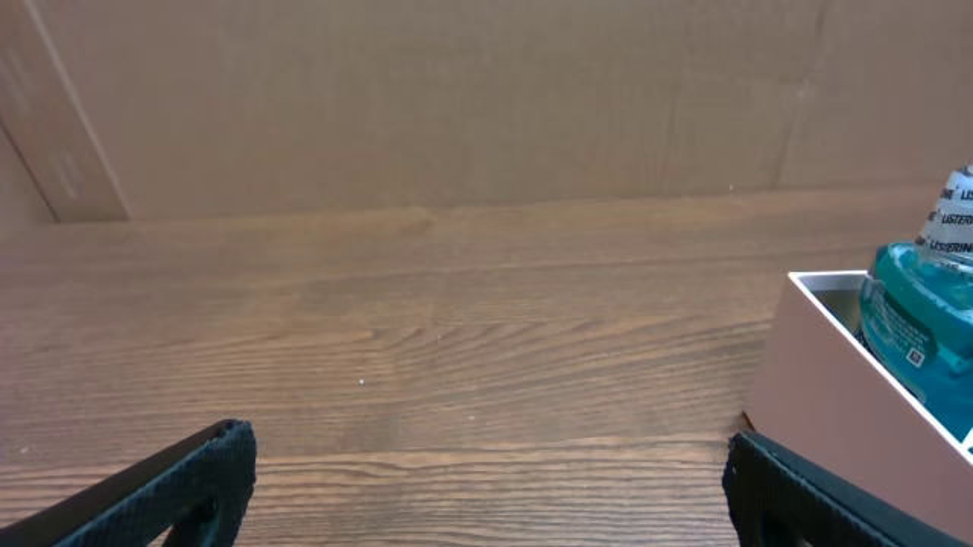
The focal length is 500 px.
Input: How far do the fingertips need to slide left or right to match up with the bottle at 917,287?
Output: right by 17.3 centimetres
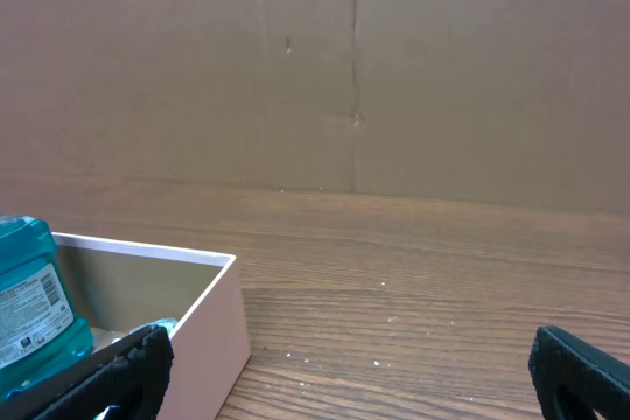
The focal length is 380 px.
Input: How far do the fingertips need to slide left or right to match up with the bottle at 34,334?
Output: left by 23.0 centimetres
